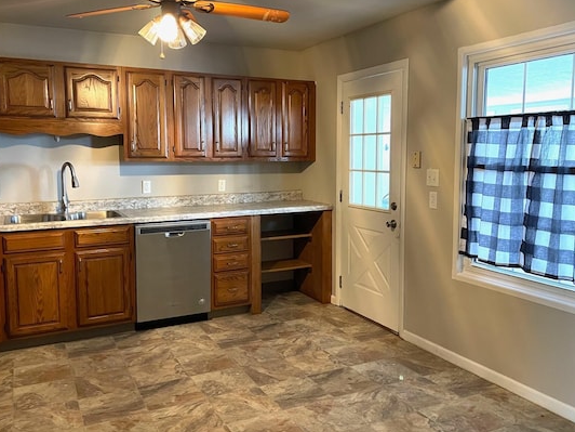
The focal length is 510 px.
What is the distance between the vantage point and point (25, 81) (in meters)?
3.77

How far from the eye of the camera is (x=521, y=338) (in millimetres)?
3059

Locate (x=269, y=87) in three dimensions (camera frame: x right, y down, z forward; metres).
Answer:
(-0.17, -1.22, 4.78)

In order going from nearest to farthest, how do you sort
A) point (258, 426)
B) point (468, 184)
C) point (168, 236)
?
1. point (258, 426)
2. point (468, 184)
3. point (168, 236)

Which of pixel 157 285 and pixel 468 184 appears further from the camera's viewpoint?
pixel 157 285

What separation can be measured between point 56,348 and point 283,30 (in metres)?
3.11

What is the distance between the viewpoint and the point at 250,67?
4969mm

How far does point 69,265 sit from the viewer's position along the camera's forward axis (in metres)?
3.80

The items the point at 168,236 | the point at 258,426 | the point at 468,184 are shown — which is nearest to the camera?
the point at 258,426

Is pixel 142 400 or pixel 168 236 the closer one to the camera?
pixel 142 400

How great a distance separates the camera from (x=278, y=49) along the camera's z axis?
5.06m

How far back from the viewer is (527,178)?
113 inches

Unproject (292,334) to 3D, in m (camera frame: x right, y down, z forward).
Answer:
(0.04, 0.94, 4.10)

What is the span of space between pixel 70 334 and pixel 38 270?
1.95 feet

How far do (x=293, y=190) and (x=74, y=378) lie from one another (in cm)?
286

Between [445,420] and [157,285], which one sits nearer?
[445,420]

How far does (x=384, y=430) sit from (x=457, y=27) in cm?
253

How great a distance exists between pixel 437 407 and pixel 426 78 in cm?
219

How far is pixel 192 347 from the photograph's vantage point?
383cm

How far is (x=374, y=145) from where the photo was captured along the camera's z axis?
4.23 m

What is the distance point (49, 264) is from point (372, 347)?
2.48 m

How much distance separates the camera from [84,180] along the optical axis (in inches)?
171

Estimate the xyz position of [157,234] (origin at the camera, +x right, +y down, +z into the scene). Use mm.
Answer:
(-1047, 147, 4062)
